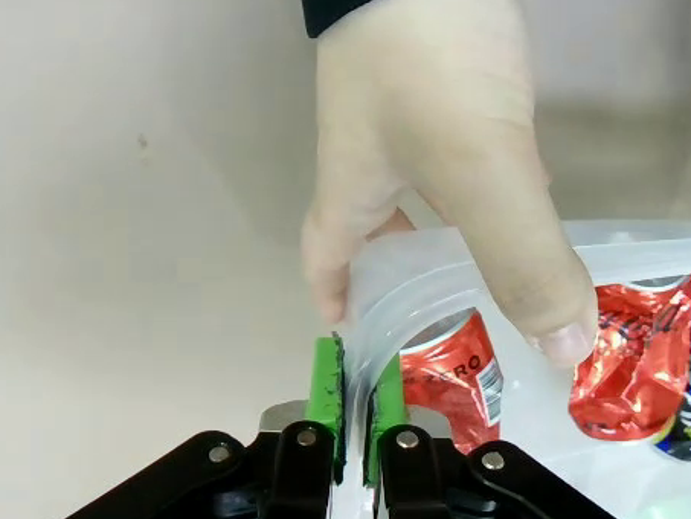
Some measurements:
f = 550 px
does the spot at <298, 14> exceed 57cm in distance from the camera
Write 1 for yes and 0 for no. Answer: 0
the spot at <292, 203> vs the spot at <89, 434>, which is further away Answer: the spot at <89, 434>
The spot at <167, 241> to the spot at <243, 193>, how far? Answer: 6.2cm
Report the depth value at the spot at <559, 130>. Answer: 35.0cm
